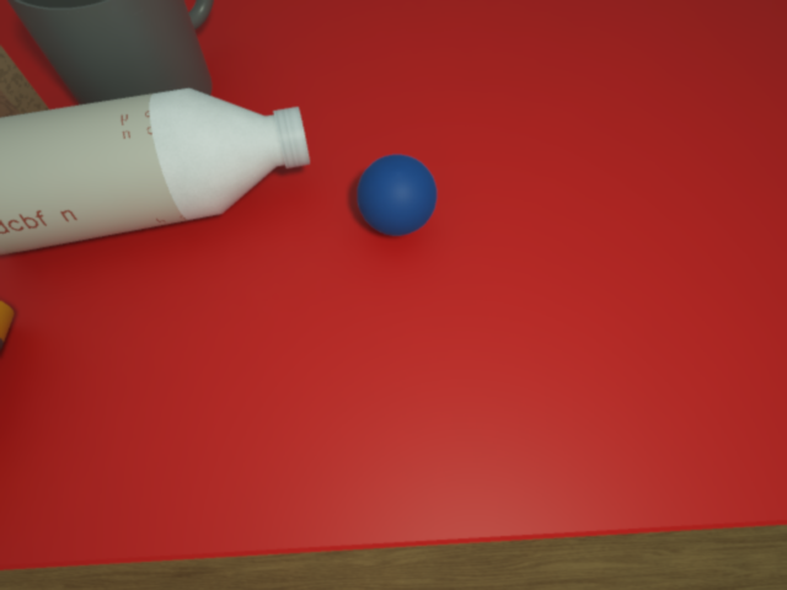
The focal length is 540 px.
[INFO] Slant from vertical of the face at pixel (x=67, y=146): 72°
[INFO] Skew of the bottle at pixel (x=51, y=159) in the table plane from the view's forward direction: 74°
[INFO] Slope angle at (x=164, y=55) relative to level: 90°
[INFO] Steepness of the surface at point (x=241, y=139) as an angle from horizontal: 43°
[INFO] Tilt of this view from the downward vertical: 25°
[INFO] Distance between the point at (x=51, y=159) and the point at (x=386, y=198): 6.1 inches
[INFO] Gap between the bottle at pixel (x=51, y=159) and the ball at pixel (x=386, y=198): 1.1 inches
